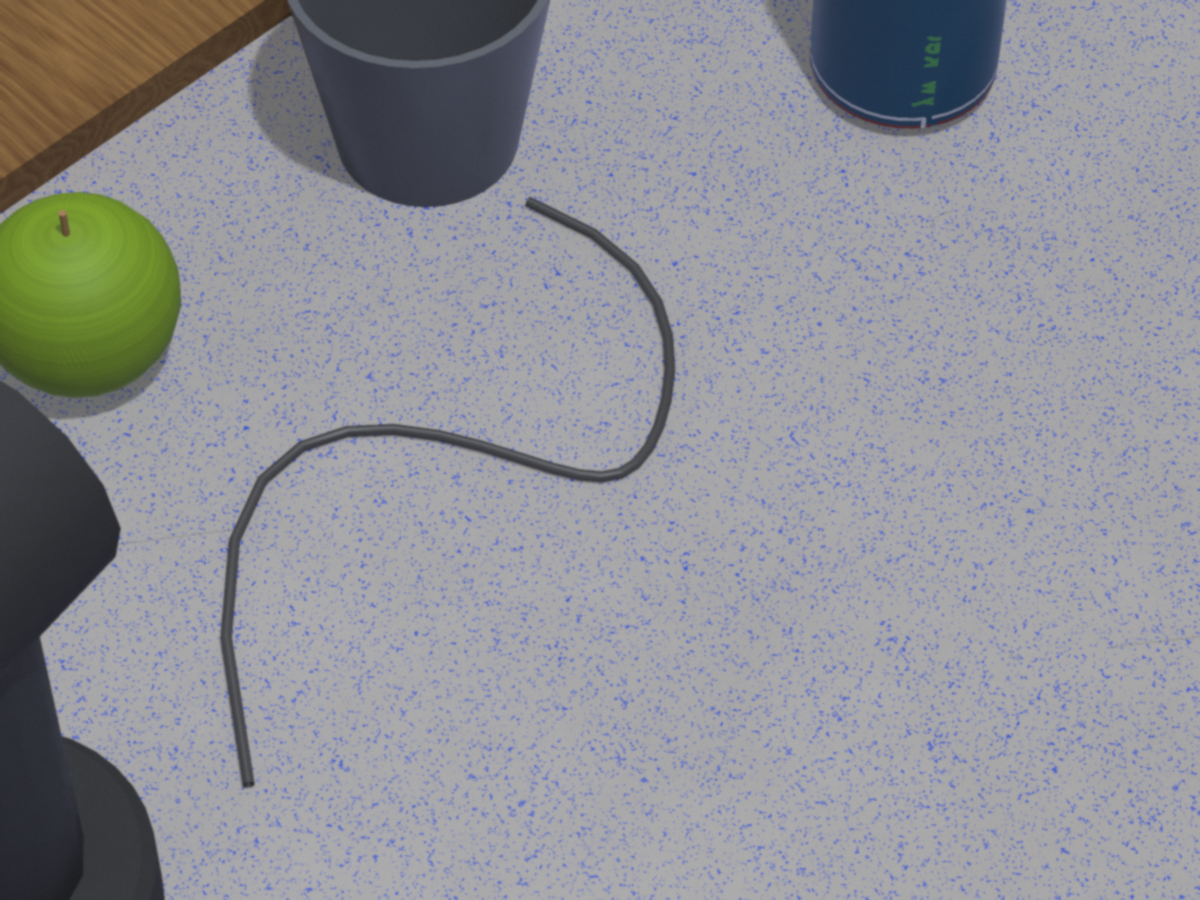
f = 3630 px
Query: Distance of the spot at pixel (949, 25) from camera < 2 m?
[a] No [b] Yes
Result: [b]
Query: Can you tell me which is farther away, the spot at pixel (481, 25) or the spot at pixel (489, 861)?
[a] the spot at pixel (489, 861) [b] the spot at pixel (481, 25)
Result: [b]
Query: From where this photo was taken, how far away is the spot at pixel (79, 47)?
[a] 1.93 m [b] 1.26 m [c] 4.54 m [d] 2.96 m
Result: [b]
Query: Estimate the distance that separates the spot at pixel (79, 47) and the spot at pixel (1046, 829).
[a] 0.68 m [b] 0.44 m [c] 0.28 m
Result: [b]
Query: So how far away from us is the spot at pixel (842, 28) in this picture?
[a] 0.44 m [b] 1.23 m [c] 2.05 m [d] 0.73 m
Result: [b]
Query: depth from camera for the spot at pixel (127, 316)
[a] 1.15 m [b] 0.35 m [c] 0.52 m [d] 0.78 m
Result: [a]
